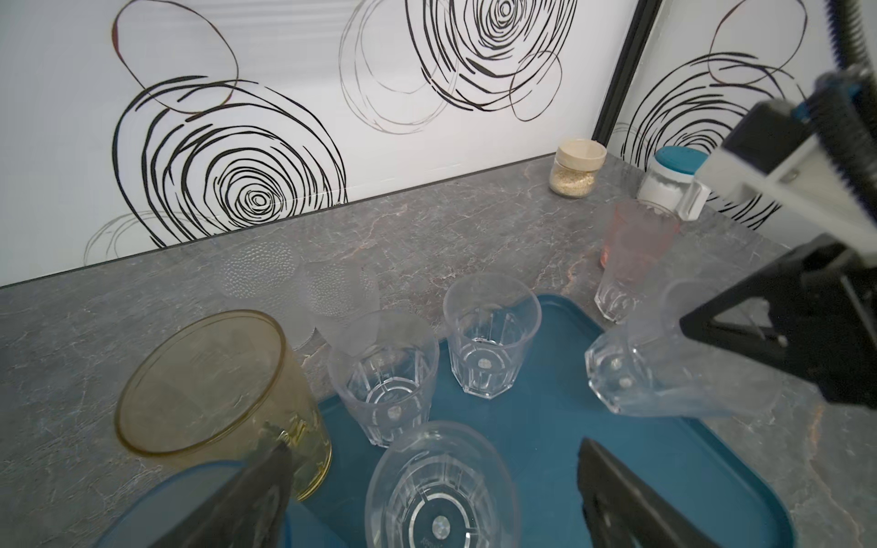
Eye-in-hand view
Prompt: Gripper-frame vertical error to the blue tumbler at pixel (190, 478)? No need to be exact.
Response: Down by 5 centimeters.

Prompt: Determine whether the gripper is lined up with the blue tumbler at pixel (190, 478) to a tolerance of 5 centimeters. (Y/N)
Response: N.

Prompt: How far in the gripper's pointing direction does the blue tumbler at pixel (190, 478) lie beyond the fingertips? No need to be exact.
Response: 2 centimeters.

